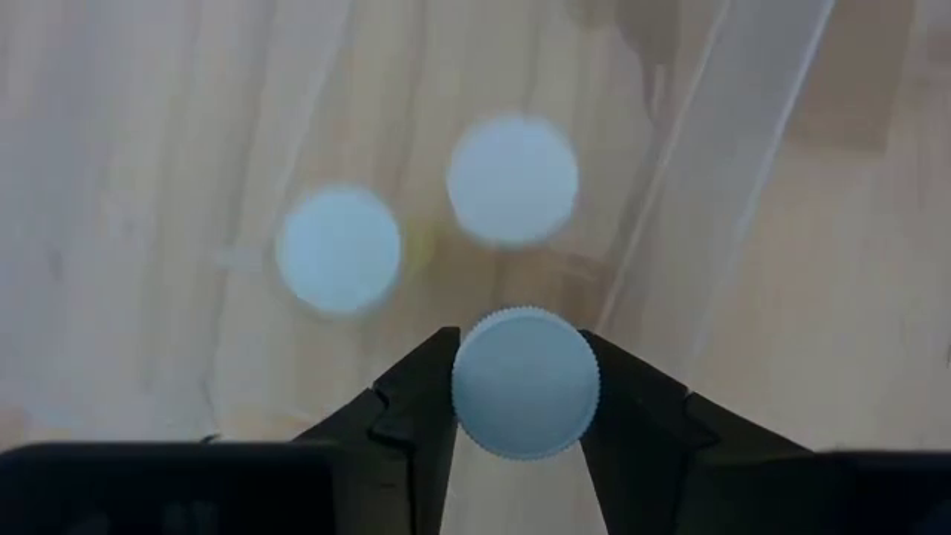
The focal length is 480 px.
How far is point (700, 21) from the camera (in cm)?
15.0
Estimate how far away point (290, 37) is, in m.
0.16
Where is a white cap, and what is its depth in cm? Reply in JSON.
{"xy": [526, 384], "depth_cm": 7.5}
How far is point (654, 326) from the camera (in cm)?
15.2
